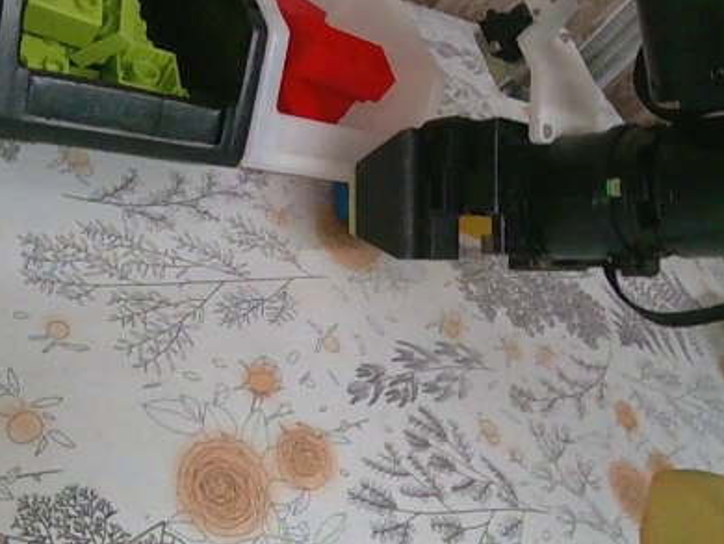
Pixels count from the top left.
The distance from the camera to point (x=708, y=331) exceeds that to point (x=390, y=4) by 176 millimeters.
Point (x=225, y=286) sits 337 millimeters from the camera.
Along the camera's viewing axis, point (x=710, y=104) is 264 millimeters out.
